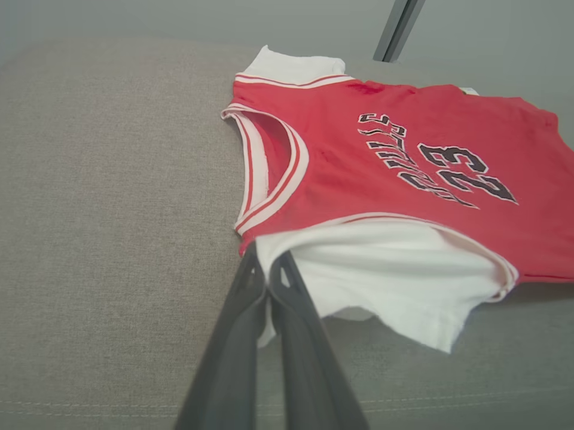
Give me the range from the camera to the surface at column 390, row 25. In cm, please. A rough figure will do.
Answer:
72 cm
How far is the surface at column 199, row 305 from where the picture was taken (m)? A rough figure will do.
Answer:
0.21 m
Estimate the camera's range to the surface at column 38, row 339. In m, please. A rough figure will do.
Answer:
0.18 m
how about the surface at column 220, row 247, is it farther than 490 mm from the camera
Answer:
Nope
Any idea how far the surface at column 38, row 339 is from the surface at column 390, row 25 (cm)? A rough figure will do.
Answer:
87 cm
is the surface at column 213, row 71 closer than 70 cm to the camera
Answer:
Yep
